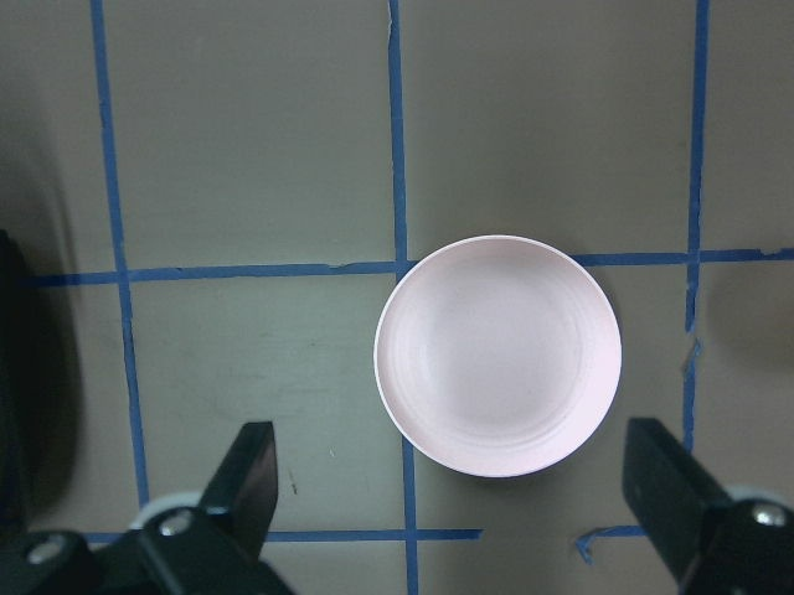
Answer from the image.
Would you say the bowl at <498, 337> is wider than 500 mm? no
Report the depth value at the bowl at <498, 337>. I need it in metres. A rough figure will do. 0.49 m
